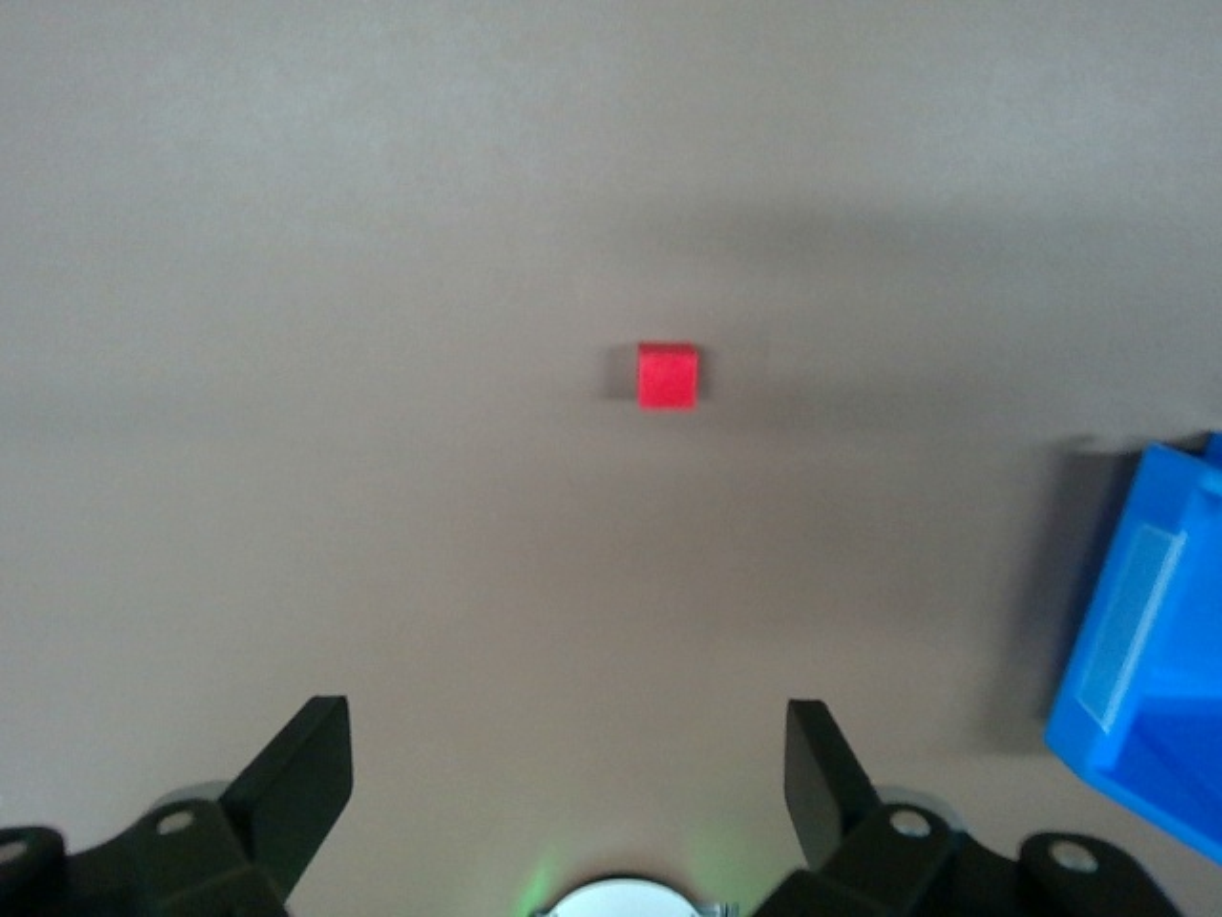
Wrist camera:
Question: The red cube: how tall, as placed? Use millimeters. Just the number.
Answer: 37

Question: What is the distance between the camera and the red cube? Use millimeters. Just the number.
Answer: 446

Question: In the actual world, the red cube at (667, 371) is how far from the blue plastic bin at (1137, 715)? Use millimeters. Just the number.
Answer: 473

